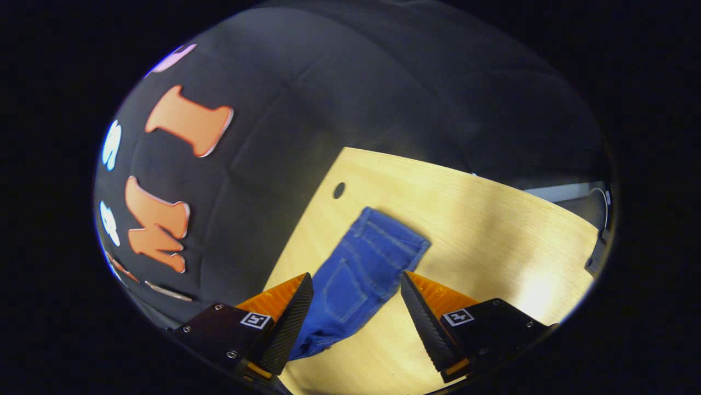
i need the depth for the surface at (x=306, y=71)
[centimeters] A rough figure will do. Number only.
32
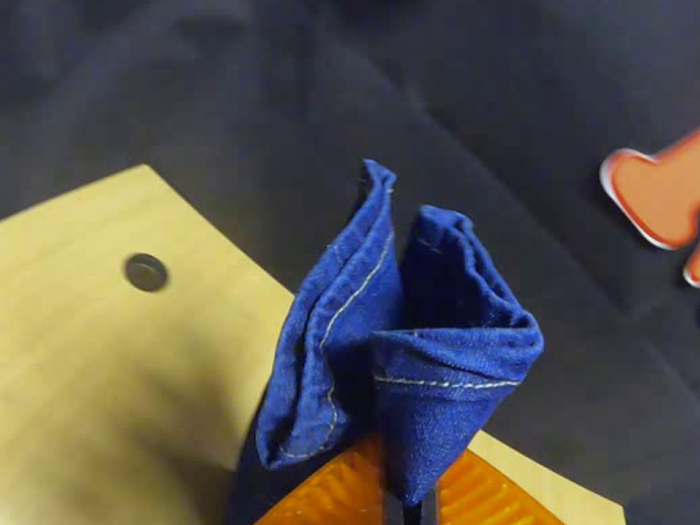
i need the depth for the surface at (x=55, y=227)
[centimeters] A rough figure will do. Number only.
42
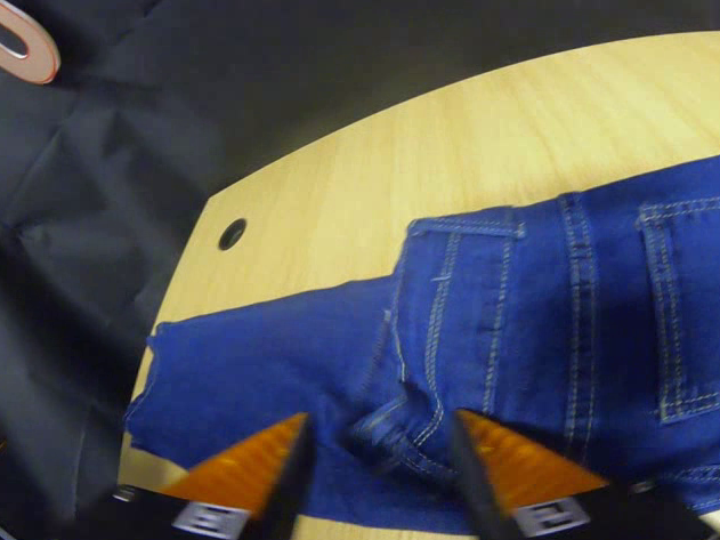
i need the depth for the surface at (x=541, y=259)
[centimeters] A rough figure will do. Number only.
15
